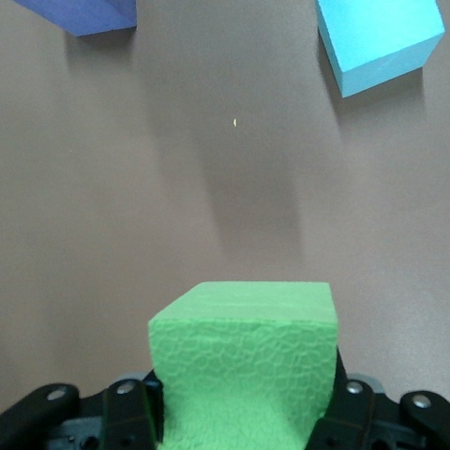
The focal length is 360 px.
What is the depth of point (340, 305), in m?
0.287
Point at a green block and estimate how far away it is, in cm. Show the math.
Pixel: (243, 352)
Edges: (153, 366), (335, 366)
Apparent size = 335 − 153 = 182 px
True size ≈ 6.1 cm
Distance = focal length × true size / apparent size = 360 × 6.1 / 182 = 12.1 cm
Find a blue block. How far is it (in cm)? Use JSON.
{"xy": [376, 39], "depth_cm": 20.9}
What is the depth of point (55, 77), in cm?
31.2
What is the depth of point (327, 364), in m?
0.114
